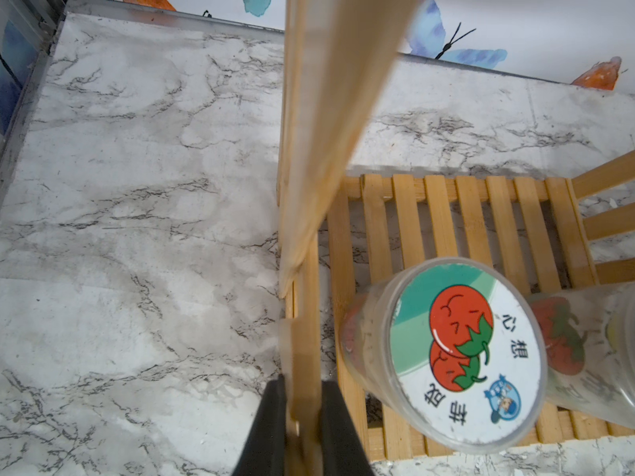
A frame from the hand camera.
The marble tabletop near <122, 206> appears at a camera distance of 8.7 inches.
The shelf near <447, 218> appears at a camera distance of 9.7 inches.
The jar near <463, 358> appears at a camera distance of 4.9 inches.
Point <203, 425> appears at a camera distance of 7.5 inches.
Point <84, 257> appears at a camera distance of 8.1 inches.
